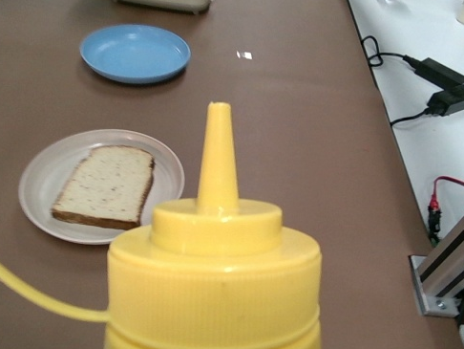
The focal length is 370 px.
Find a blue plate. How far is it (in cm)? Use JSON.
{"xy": [136, 54], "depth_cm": 71.3}
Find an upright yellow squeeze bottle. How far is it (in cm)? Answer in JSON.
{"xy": [214, 294], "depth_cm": 7.8}
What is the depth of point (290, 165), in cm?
57.8
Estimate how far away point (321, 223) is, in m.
0.51
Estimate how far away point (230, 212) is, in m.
0.09
